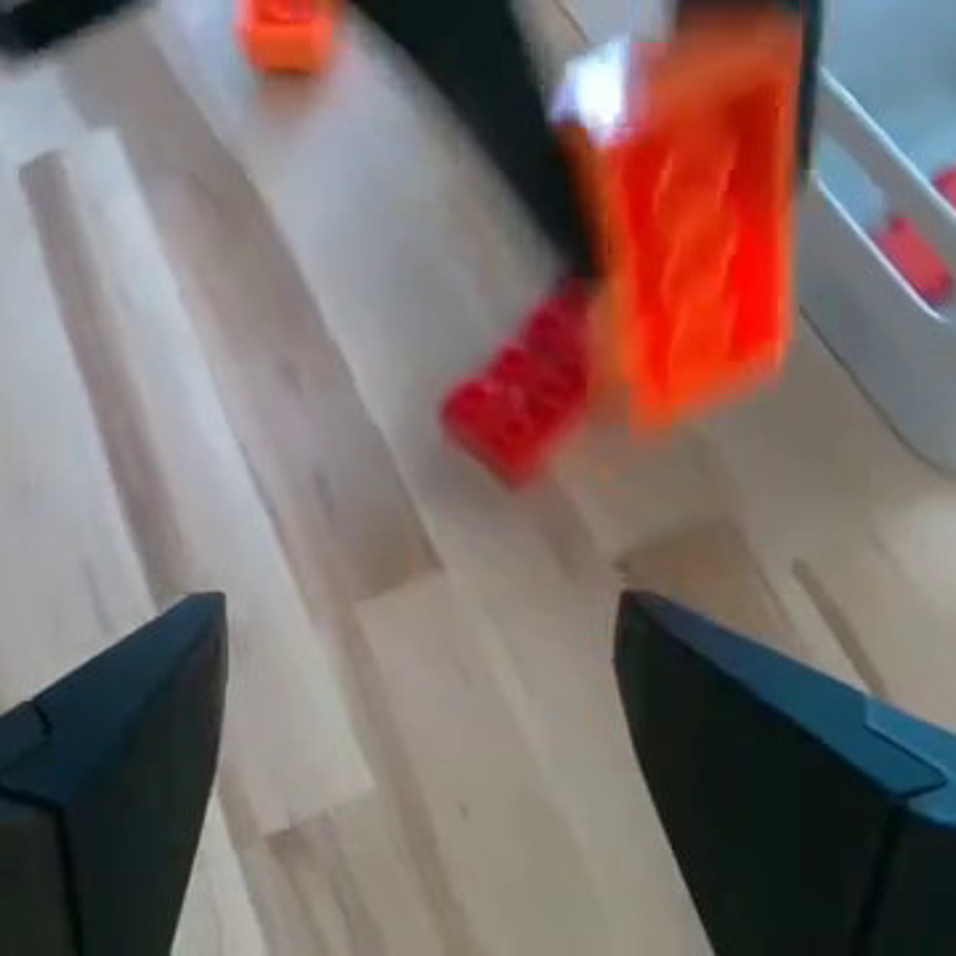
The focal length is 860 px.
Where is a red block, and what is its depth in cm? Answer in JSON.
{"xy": [516, 399], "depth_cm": 25.5}
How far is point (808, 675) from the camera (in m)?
0.081
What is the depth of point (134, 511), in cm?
28.7
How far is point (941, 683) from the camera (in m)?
0.227
